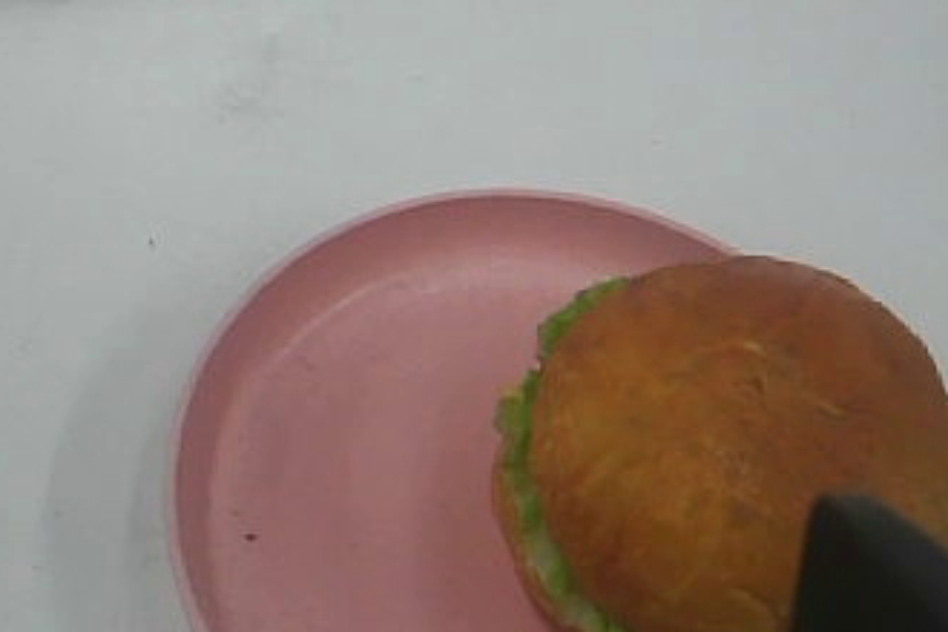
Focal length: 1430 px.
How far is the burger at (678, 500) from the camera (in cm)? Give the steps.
Physical span ≈ 10.8 cm
Endpoints: (539, 608), (905, 325)
Apparent span = sqrt((905 - 539)^2 + (608 - 325)^2) = 463 px
Distance = focal length * physical span / apparent span = 1430 * 10.8 / 463 = 33.4 cm
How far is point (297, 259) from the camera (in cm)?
42.1
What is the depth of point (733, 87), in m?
0.525
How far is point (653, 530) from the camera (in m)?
0.307
